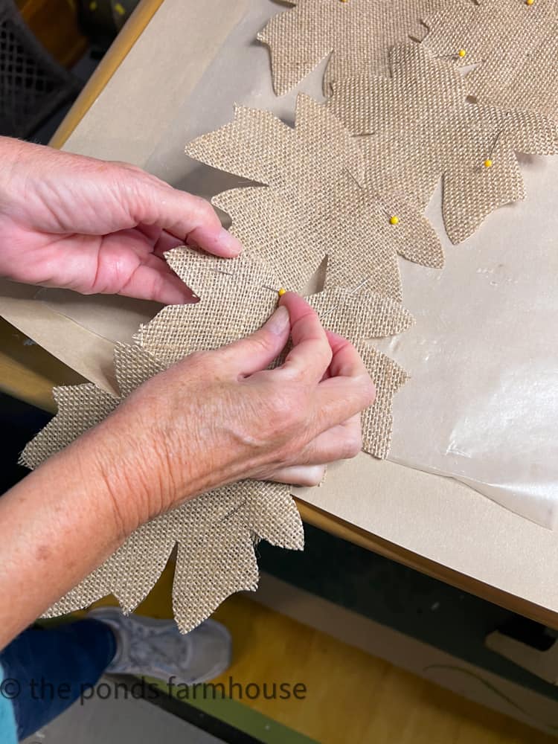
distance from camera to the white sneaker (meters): 1.195
